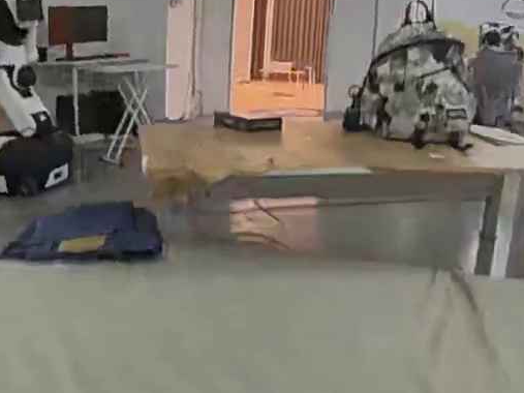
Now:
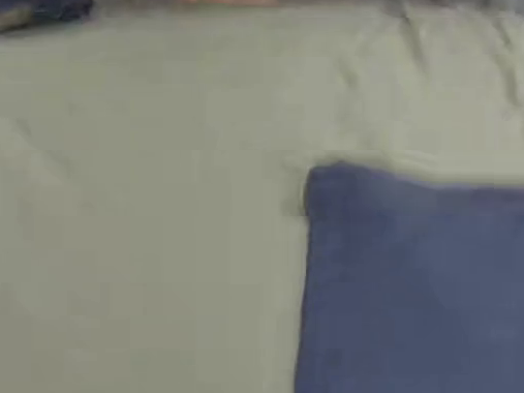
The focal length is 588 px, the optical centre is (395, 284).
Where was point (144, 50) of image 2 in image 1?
[219, 318]
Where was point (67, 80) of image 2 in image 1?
[144, 347]
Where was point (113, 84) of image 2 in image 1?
[192, 365]
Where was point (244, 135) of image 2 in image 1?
out of view
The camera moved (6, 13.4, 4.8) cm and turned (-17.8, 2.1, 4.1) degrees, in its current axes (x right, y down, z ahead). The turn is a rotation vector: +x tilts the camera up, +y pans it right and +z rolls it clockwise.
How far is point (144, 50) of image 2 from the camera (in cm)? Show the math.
Same point in image 1: (219, 318)
Lens distortion: too large to triangulate
Estimated depth ≈ 68.6 cm
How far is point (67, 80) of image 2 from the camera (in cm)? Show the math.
Same point in image 1: (144, 347)
Lens distortion: too large to triangulate
Estimated depth ≈ 60.3 cm
